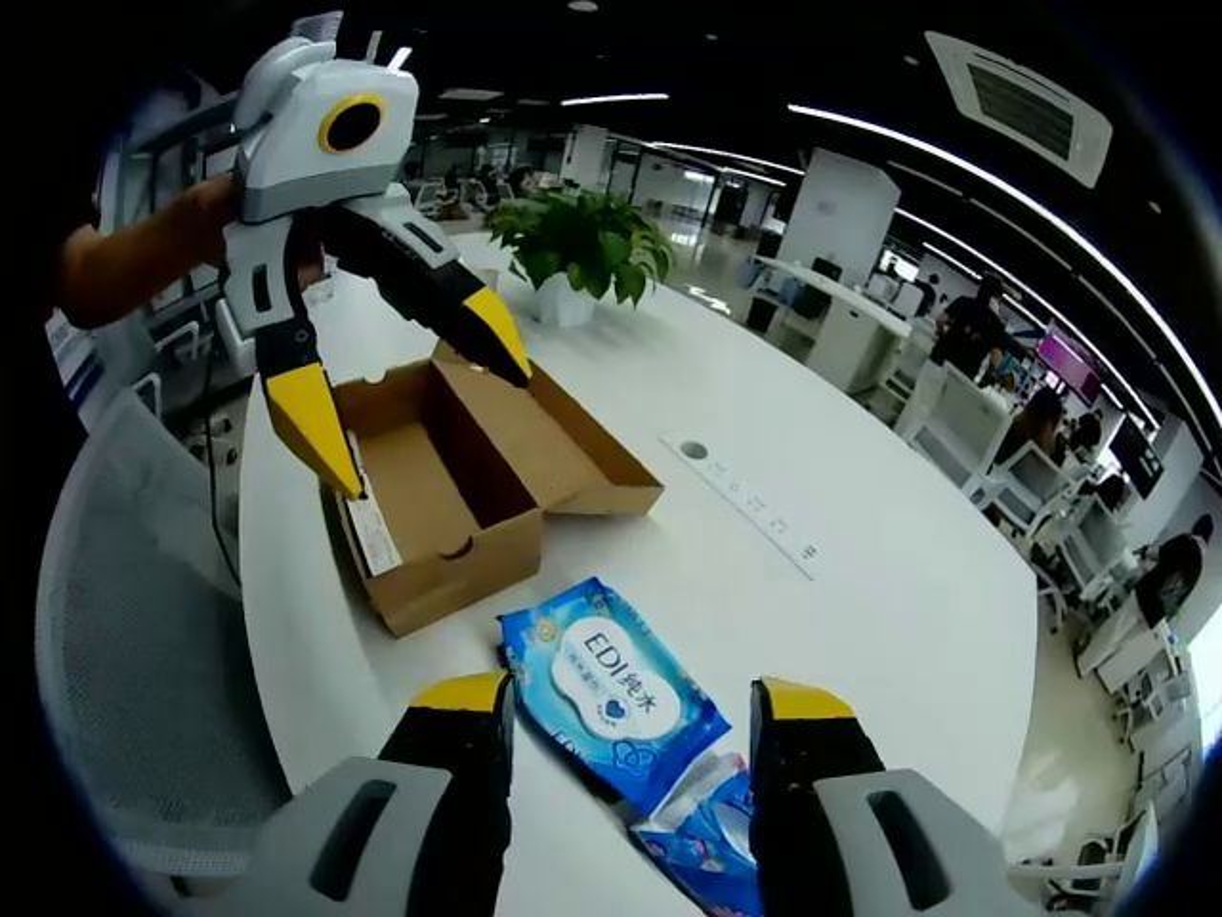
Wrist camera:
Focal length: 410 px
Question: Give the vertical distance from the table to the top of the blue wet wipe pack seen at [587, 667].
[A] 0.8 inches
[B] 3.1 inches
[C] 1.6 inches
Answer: [C]

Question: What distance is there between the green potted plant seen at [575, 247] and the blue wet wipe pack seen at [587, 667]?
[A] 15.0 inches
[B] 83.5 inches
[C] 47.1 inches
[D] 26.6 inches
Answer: [D]

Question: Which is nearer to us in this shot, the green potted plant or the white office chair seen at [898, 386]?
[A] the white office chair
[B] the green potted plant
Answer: [B]

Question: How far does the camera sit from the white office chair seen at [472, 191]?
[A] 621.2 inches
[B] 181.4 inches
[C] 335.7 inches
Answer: [B]

